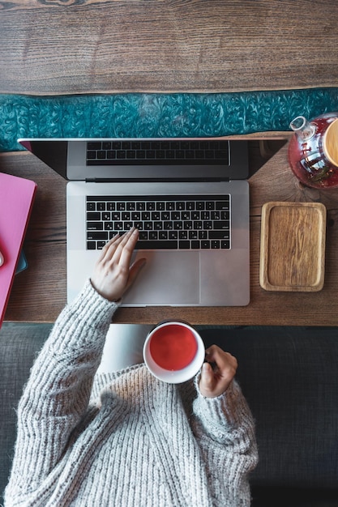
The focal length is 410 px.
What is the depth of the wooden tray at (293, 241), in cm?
84.8
